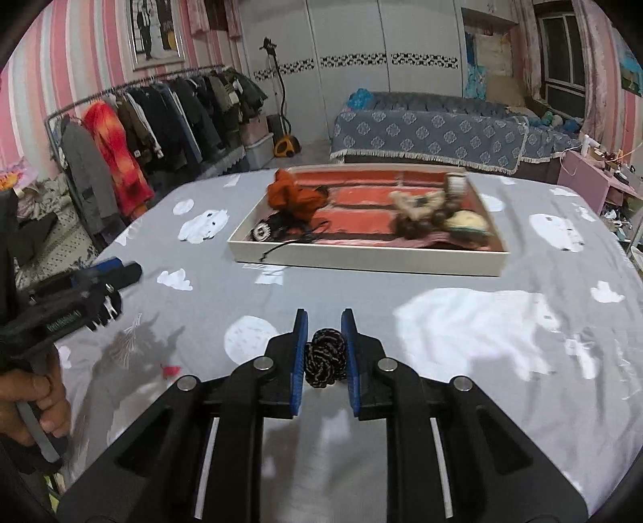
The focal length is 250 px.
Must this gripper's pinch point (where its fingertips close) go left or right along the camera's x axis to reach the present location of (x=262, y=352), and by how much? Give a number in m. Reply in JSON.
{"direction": "left", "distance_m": 0.054}

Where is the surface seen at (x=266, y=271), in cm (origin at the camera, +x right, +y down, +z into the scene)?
(-6.6, 1.8, 29.5)

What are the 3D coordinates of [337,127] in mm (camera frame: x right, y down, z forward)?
(101, -770, 1351)

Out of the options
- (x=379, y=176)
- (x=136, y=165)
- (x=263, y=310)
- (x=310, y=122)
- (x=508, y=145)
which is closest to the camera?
(x=263, y=310)

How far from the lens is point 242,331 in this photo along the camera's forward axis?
0.751ft

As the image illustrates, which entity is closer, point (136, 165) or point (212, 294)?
point (212, 294)

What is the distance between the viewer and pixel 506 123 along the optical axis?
104.8cm

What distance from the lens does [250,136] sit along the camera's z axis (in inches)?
99.44

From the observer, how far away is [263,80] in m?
2.829

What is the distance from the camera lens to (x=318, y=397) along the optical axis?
169mm

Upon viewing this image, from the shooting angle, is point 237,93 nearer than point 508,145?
No

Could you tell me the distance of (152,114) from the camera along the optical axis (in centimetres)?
111.6

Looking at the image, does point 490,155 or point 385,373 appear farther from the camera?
point 490,155

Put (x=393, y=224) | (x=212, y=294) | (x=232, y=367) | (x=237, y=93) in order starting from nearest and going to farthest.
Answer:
1. (x=232, y=367)
2. (x=212, y=294)
3. (x=393, y=224)
4. (x=237, y=93)

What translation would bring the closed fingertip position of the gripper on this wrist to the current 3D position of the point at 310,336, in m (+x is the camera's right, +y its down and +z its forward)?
(-0.010, 0.035, 0.085)

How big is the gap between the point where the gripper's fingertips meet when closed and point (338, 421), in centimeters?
8.7

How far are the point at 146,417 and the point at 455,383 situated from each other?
3.60 inches

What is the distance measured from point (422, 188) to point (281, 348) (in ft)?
1.281

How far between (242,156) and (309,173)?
7.516 ft

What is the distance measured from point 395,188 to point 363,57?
320.8 centimetres

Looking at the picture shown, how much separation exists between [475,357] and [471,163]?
1527mm

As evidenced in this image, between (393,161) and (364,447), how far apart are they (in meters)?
1.526

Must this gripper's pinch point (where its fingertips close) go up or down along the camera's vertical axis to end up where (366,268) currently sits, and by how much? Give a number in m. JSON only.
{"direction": "up", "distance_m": 0.023}

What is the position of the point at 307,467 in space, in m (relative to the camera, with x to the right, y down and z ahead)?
(-0.009, 0.146, 0.125)

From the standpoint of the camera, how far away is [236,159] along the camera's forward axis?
7.597 feet

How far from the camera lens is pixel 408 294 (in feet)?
0.767

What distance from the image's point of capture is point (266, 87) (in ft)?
9.485
